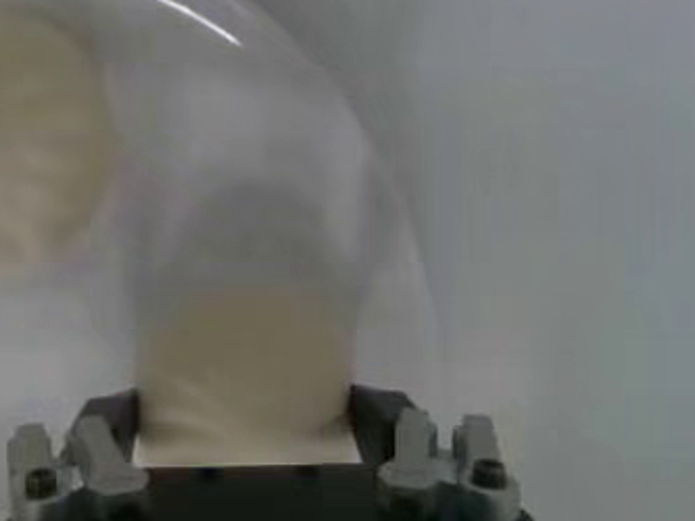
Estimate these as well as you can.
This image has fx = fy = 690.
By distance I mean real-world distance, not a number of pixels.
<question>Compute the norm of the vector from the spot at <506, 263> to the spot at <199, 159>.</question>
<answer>They're about 136mm apart.</answer>
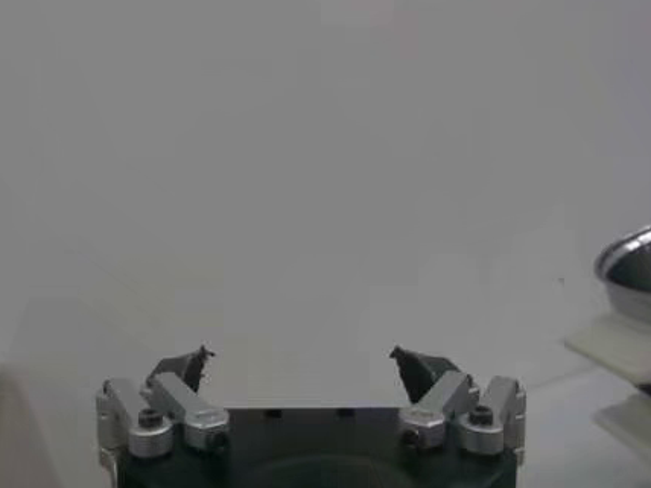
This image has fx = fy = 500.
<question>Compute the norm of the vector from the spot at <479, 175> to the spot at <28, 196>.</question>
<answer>They're about 591mm apart.</answer>
